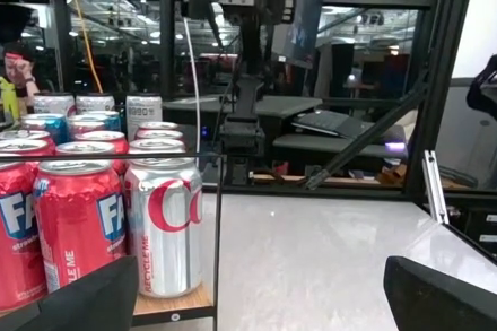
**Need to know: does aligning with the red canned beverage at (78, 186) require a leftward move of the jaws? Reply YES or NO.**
YES

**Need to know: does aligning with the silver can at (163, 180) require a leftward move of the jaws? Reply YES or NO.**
YES

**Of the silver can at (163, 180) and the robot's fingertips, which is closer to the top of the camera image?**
the silver can at (163, 180)

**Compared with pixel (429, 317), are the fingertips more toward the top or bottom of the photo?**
top

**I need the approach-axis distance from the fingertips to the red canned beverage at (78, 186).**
6.0 in

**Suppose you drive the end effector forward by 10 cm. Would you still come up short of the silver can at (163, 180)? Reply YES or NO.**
YES

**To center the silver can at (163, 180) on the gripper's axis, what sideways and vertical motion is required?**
2.3 in left; 0.8 in down

